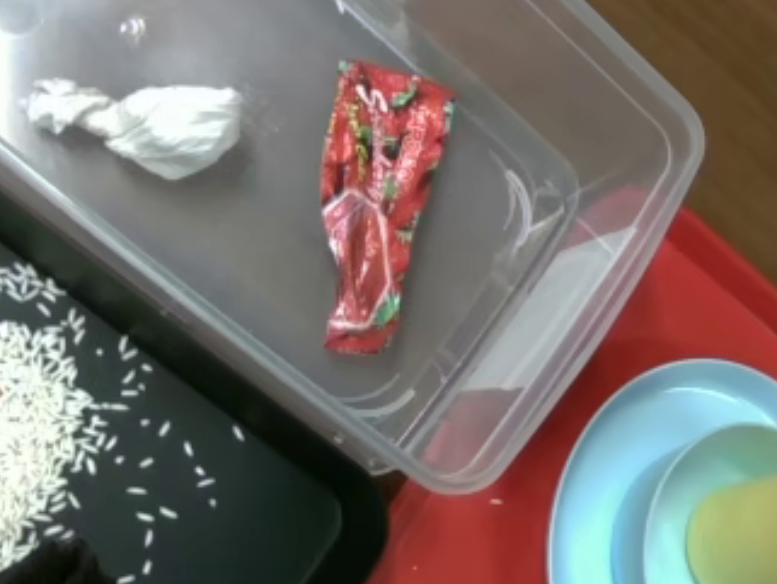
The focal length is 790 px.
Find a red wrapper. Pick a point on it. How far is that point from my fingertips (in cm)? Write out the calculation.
Where the fingertips would meet: at (482, 580), depth ≈ 9.5 cm
Red wrapper: at (388, 122), depth ≈ 36.1 cm
Ahead = object depth - fingertip depth = 36.1 - 9.5 = 26.6 cm
Right of the fingertips ≈ -4.6 cm
Down from the fingertips ≈ -11.6 cm
Distance = √(ahead² + right² + down²) = √(26.6² + (-4.6)² + (-11.6)²) = 29.4 cm
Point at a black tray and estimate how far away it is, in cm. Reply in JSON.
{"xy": [286, 544], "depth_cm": 31.9}
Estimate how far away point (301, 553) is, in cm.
32.0
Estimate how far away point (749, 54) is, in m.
0.481
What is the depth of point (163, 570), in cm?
30.0
